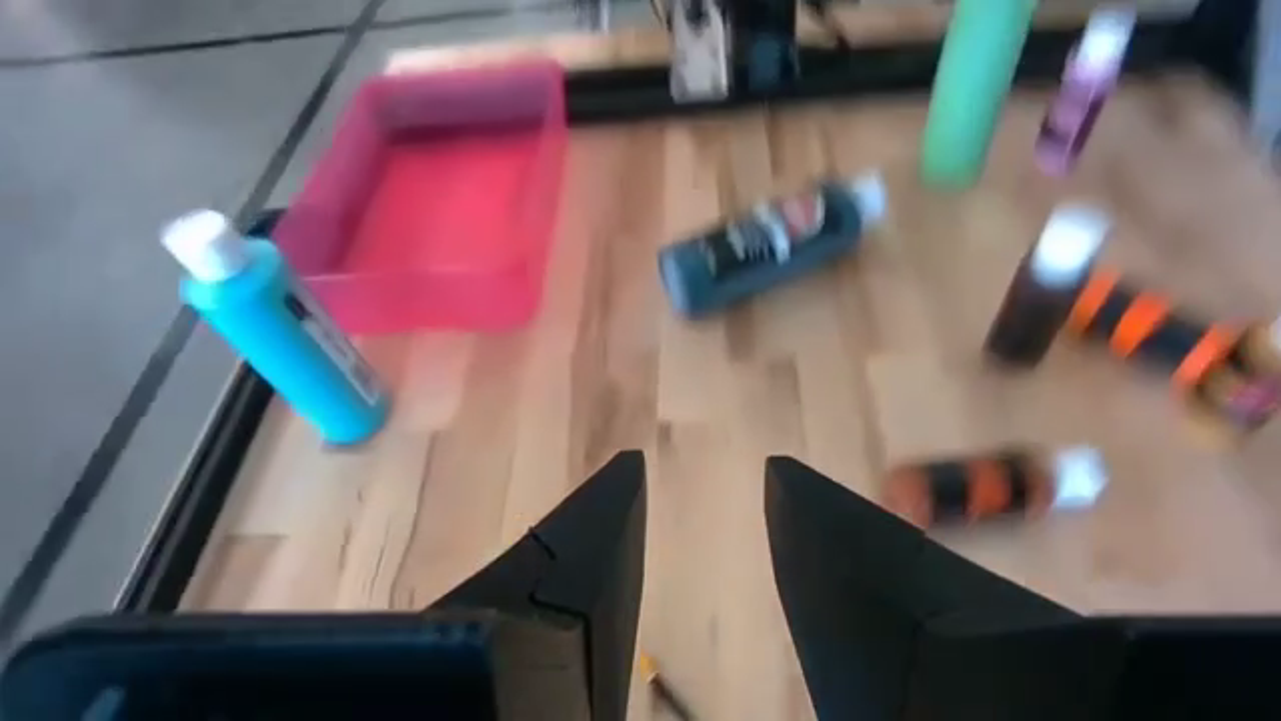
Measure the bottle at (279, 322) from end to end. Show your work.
Real size ~ 16.5 cm
Edge pixels: (177, 220), (382, 425)
Apparent size = sqrt((382 - 177)**2 + (425 - 220)**2) = 290 px
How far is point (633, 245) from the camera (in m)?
0.50
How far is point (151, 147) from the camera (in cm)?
227.9
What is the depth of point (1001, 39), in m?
0.41
